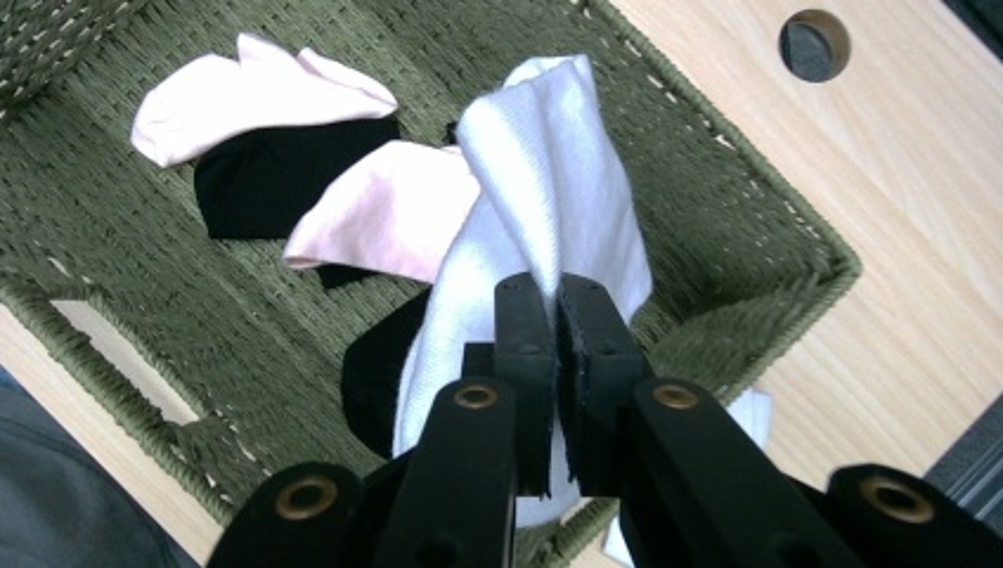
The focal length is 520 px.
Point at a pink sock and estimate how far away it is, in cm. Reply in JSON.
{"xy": [261, 98], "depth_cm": 30.0}
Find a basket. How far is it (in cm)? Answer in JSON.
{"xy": [736, 249], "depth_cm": 27.5}
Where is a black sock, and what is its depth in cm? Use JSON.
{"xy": [270, 173], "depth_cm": 30.6}
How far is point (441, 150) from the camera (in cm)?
30.7
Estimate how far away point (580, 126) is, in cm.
15.6
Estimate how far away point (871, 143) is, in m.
0.34
